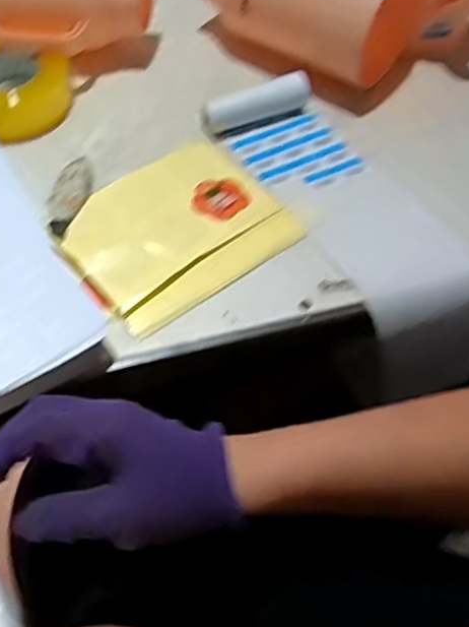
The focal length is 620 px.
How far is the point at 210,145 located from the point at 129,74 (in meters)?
0.16

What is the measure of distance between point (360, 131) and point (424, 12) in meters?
0.18

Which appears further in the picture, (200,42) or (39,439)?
(200,42)

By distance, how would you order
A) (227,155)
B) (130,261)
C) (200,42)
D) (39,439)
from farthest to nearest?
(200,42) → (227,155) → (130,261) → (39,439)

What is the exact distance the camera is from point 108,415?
376mm

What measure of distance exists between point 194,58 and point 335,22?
0.17m

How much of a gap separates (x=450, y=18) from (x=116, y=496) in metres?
0.66

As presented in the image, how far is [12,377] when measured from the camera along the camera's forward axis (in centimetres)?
46.1

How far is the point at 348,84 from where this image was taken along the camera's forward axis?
0.70 metres

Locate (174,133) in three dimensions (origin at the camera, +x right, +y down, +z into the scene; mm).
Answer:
(-66, -197, 660)

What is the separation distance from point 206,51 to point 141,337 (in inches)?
15.87

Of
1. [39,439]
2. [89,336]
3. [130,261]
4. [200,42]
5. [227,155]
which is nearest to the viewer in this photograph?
[39,439]

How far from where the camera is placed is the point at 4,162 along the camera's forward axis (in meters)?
0.58

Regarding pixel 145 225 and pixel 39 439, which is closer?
pixel 39 439

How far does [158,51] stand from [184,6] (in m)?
0.09

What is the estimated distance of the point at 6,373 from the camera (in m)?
0.46

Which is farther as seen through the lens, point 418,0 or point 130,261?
point 418,0

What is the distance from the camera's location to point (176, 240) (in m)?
0.58

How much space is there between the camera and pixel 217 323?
543mm

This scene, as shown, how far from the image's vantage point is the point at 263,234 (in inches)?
23.04

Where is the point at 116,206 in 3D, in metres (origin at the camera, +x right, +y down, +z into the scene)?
(-0.115, -0.103, 0.588)

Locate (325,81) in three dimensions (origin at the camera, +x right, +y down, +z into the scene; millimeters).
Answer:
(106, -271, 717)

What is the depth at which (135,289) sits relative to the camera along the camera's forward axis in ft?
1.80
